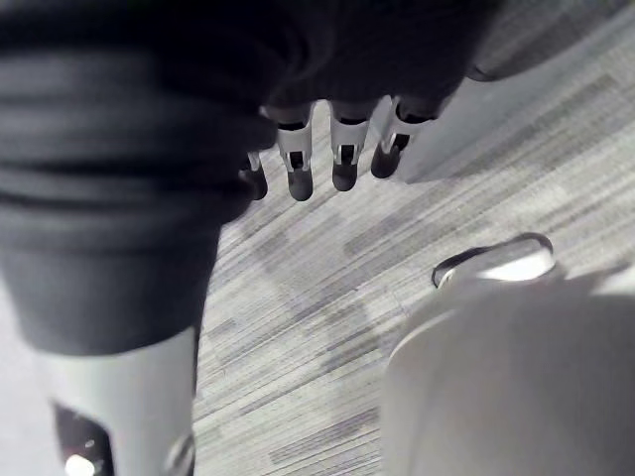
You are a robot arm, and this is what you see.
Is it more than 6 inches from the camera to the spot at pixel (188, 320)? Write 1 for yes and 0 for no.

0

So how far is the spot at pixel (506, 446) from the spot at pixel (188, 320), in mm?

186 millimetres

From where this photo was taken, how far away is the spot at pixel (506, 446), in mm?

161 millimetres

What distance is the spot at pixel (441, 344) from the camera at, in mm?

229 millimetres

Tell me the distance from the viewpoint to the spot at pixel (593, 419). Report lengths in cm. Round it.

14 centimetres

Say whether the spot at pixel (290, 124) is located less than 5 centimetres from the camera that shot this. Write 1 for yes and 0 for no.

0

